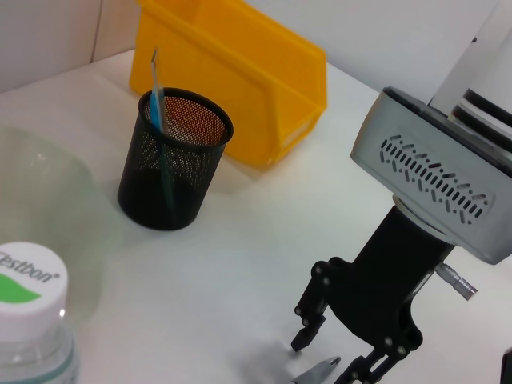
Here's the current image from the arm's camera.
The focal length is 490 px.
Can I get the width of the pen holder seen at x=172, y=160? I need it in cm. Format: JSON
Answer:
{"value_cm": 8}
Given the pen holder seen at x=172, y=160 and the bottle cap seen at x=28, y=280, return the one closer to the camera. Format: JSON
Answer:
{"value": "bottle cap"}
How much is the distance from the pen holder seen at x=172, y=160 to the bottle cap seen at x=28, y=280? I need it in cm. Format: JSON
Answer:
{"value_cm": 22}
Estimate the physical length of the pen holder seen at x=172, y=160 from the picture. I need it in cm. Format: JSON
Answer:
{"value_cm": 13}
